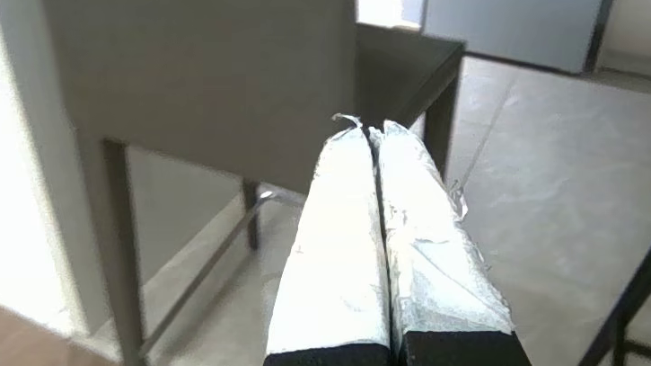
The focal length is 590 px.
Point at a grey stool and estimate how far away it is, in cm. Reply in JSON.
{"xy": [215, 54], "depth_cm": 55.2}
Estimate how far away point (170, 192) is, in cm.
123.9
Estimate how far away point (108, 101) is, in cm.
66.0
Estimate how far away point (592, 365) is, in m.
1.026
